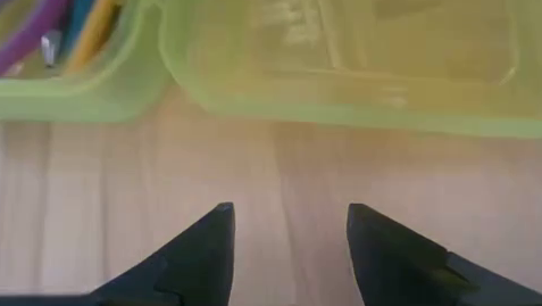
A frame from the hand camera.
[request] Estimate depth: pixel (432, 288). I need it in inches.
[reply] 2.5 inches.
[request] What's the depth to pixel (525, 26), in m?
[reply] 0.133 metres.
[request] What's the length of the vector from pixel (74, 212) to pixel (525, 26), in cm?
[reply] 18.1 centimetres.
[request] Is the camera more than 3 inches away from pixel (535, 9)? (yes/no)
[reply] Yes.
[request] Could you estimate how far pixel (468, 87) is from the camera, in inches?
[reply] 5.1 inches.
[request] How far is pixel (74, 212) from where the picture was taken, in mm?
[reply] 140 millimetres.
